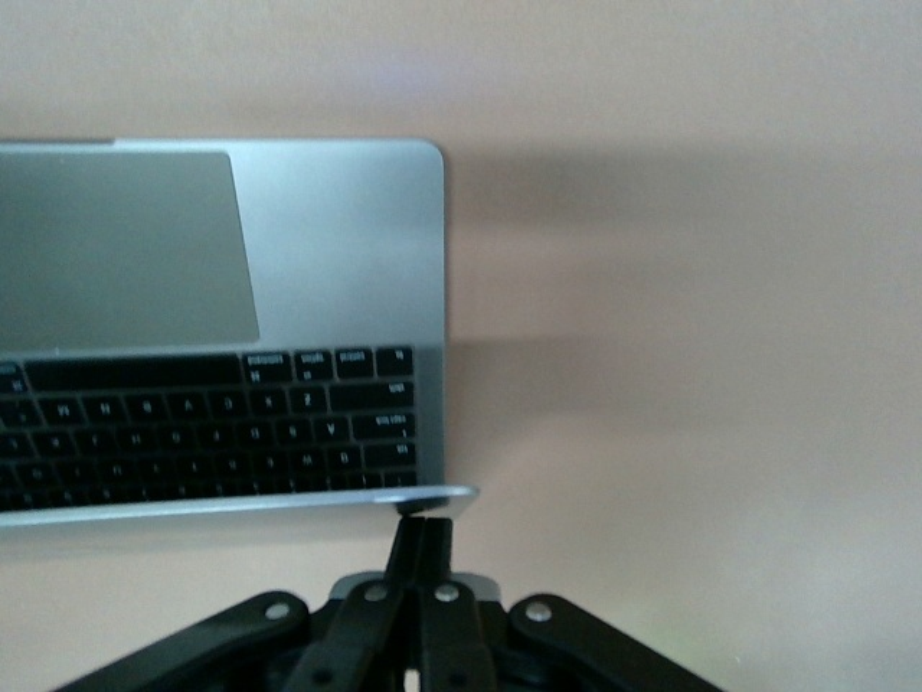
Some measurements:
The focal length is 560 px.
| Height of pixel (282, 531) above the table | 0.0 in |
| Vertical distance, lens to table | 9.7 in |
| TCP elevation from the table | 5.0 in |
